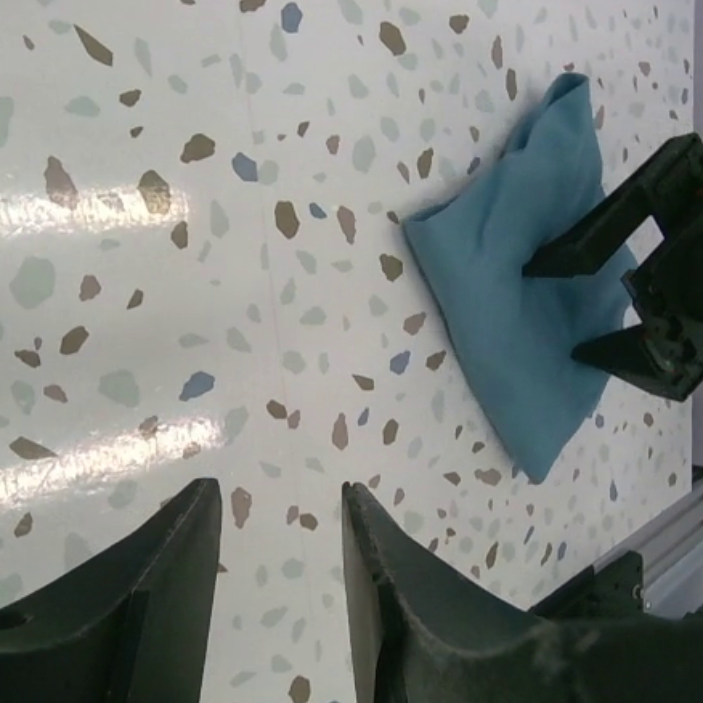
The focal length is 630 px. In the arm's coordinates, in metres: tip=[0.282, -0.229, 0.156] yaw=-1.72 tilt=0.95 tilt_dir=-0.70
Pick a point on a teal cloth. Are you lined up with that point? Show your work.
Teal cloth: at (516, 326)
Going straight down, the gripper lands at: (86, 423)
Gap right in the image ≈ 0.277 m
Gap up in the image ≈ 0.045 m
Image right, in the arm's axes = (cos(yaw), sin(yaw)) = (cos(-1.72), sin(-1.72)) = (-0.149, -0.989)
Image up, in the arm's axes = (-sin(yaw), cos(yaw)) = (0.989, -0.149)
Move = gap right × image right + gap up × image up = 0.277 × (-0.149, -0.989) + 0.045 × (0.989, -0.149) = (0.003, -0.281) m
New position = tip + move = (0.282, -0.229) + (0.003, -0.281) = (0.285, -0.510) m
Distance to move = √(0.003² + (-0.281)²) = 0.281 m
Lined up (within 0.02 m)? 0.281 ≥ 0.02, so no
